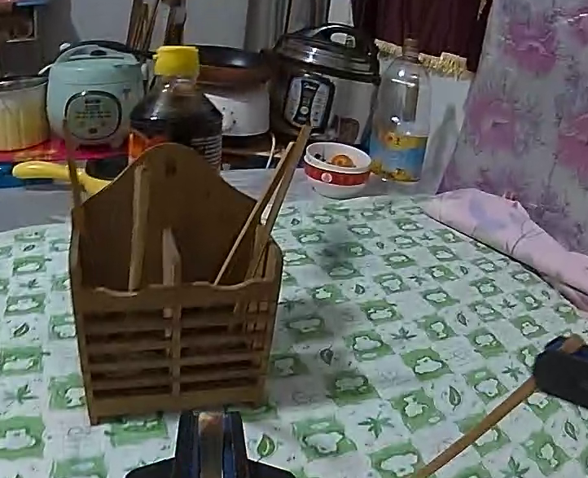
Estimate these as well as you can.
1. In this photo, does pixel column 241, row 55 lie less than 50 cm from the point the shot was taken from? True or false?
false
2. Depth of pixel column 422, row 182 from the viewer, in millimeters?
Roughly 961 mm from the viewpoint.
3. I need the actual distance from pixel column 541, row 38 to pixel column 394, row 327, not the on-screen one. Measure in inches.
About 22.0 in apart.
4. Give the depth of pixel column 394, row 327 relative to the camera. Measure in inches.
It's roughly 20.8 in from the lens.
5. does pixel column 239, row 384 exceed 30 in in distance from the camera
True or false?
false
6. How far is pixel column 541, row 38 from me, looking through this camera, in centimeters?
That's 71.2 cm.
